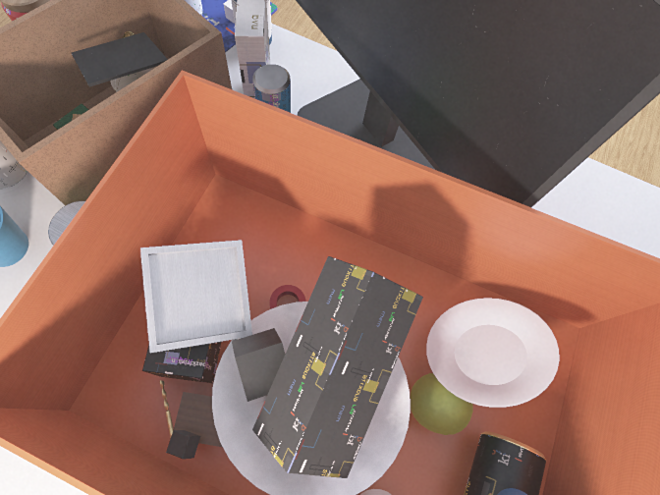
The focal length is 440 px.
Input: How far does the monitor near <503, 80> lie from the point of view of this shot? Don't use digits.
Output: Forty-three centimetres
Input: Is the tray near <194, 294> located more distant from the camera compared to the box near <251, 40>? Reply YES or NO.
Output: NO
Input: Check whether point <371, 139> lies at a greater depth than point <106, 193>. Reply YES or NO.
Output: YES
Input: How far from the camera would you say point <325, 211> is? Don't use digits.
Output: Sixty-five centimetres
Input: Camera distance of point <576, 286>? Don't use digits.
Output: Fifty-five centimetres
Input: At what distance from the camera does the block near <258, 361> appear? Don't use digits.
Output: Forty-four centimetres
